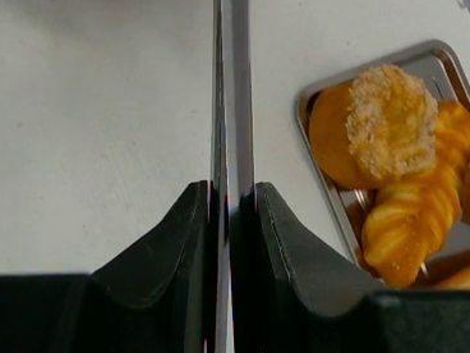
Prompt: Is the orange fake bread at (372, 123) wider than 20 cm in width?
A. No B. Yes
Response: A.

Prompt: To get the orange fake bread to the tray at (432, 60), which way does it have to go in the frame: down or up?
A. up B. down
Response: A.

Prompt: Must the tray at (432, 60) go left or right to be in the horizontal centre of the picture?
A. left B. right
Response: A.

